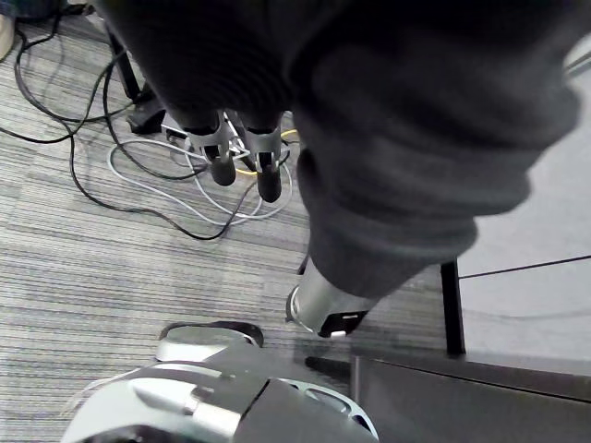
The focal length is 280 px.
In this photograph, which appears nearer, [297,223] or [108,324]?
[108,324]

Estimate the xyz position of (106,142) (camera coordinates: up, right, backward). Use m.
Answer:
(0.205, -0.455, -0.633)

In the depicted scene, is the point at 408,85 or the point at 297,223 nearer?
the point at 408,85

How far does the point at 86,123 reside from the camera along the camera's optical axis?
62.9 cm

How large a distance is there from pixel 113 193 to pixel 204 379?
2.105ft

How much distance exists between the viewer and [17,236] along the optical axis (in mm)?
542

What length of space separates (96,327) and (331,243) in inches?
26.14

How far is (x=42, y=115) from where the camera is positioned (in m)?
0.604

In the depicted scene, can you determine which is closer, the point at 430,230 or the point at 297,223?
the point at 430,230

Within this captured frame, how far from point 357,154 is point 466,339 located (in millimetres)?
952

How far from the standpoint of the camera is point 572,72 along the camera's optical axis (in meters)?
0.642

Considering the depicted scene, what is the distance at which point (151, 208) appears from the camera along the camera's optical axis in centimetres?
63.4

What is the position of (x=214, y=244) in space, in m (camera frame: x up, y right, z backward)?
(-0.029, -0.215, -0.660)

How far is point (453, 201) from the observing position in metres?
0.063

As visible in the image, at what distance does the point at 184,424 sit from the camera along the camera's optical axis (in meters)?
0.104

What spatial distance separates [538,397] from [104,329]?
684 millimetres

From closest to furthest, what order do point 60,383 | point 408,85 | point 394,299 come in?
point 408,85
point 60,383
point 394,299

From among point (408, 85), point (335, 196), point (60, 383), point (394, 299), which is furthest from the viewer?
point (394, 299)

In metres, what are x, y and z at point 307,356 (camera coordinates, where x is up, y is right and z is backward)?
(-0.300, 0.005, -0.667)

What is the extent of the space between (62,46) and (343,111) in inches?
35.85

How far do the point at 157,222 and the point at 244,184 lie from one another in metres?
0.223

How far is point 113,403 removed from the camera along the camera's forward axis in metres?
0.113

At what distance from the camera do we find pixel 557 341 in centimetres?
58.9
